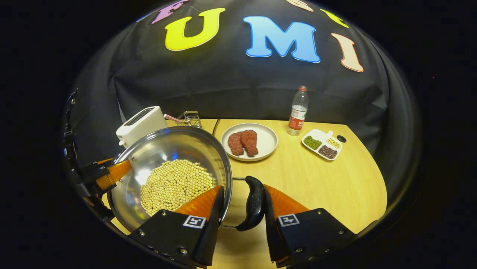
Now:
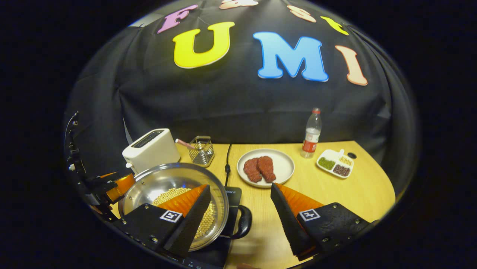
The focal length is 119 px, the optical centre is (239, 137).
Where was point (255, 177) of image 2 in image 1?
[237, 150]
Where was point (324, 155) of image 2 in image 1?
[311, 134]
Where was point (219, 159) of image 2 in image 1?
hidden
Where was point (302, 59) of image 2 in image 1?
[292, 41]
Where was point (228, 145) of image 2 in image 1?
[216, 120]
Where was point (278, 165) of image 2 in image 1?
[262, 139]
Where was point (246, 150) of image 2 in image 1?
[233, 123]
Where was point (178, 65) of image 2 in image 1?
[168, 49]
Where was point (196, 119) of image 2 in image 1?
[186, 97]
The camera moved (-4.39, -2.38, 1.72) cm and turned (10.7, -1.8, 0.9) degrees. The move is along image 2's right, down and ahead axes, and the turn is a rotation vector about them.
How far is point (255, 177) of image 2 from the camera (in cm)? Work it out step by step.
Same point in image 1: (237, 150)
Lens distortion: too large to triangulate
Depth ≈ 35.8 cm
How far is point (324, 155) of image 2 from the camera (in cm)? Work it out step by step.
Same point in image 1: (311, 134)
Lens distortion: too large to triangulate
Depth ≈ 40.6 cm
